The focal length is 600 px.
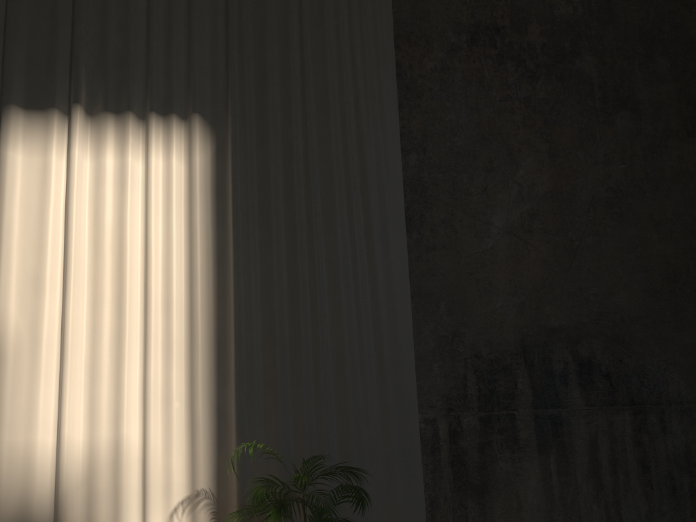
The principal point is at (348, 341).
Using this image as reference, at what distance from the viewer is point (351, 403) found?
5.25m

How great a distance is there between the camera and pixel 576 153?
623 cm

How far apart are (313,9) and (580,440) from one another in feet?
16.2

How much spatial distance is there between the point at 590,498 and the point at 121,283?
468 centimetres

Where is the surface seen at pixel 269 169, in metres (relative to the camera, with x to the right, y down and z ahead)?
(-0.72, -1.59, 5.51)

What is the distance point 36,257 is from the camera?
5.08 m

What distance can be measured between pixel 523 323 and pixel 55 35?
5.09 meters

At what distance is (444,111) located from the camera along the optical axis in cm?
608

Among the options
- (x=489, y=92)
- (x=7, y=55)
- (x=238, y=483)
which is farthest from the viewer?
(x=489, y=92)

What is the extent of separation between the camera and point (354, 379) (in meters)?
5.29

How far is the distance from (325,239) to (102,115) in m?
2.29

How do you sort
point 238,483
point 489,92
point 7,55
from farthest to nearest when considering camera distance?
point 489,92 → point 7,55 → point 238,483

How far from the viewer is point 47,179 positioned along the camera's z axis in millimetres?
5191

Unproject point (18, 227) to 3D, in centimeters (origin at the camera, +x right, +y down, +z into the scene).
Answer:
(-281, -98, 510)

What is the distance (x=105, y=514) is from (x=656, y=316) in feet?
17.9

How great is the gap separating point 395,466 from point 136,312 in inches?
103

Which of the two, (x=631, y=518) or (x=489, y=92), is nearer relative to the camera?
(x=631, y=518)

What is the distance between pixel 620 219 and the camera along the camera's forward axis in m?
6.17

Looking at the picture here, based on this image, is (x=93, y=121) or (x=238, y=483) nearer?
(x=238, y=483)

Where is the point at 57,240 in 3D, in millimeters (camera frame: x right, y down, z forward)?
(-2505, -869, 5150)

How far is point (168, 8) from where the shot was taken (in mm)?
5652

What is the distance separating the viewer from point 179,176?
17.7ft

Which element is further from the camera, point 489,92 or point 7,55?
point 489,92
